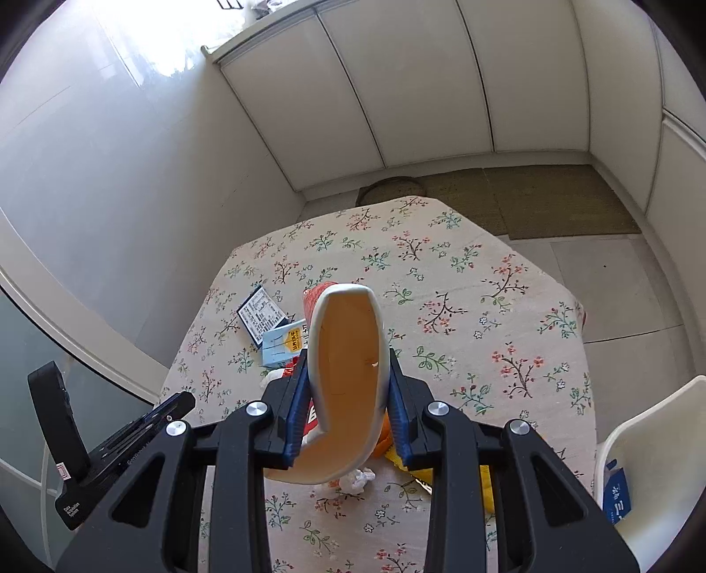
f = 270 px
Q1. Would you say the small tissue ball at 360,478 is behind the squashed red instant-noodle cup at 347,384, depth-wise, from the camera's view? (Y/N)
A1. Y

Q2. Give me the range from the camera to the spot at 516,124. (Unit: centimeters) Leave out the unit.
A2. 64

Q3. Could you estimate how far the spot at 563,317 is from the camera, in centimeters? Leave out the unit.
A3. 22

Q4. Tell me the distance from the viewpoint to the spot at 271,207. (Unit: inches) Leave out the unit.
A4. 37

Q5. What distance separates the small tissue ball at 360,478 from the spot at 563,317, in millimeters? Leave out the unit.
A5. 256

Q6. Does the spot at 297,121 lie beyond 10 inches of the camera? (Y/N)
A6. Y

